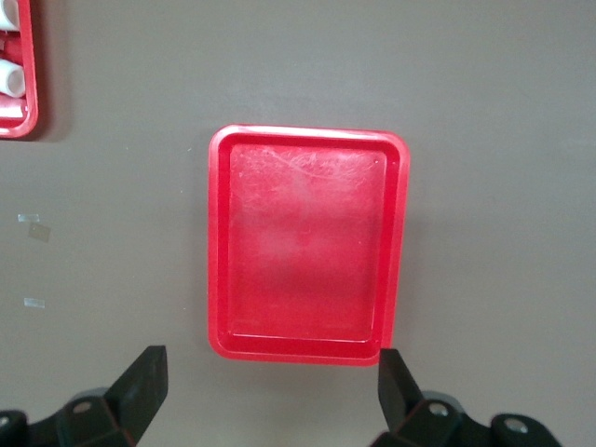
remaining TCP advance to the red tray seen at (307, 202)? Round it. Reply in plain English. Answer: The forward distance from the fingertips along the gripper's pointing direction to the red tray seen at (307, 202) is 14 inches.
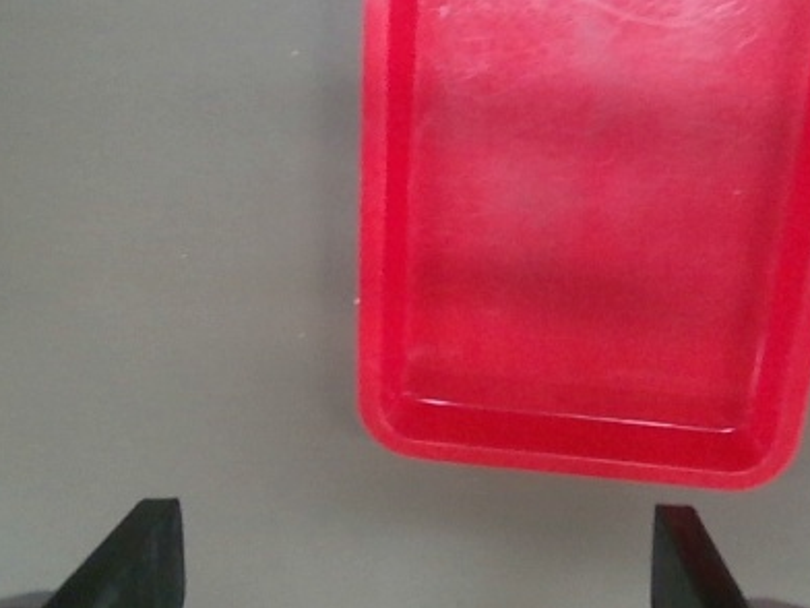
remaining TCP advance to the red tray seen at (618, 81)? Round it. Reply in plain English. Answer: The forward distance from the fingertips along the gripper's pointing direction to the red tray seen at (618, 81) is 12 inches.
